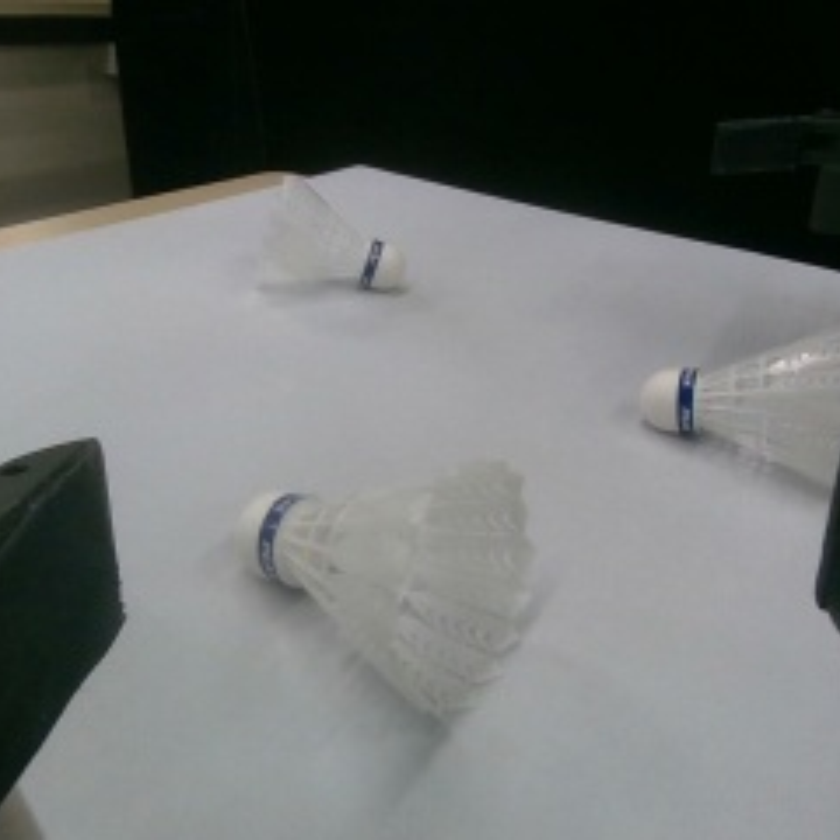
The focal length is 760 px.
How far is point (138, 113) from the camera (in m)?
1.39
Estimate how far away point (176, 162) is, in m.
1.38
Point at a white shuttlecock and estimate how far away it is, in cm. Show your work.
Pixel: (369, 551)
Opposite edges: (375, 492), (406, 696)
Apparent span = √((406 - 375)² + (696 - 492)²) = 206 px
Actual span ≈ 5.1 cm
Depth = focal length × actual span / apparent span = 760 × 5.1 / 206 = 18.8 cm
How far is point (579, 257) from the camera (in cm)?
50.5
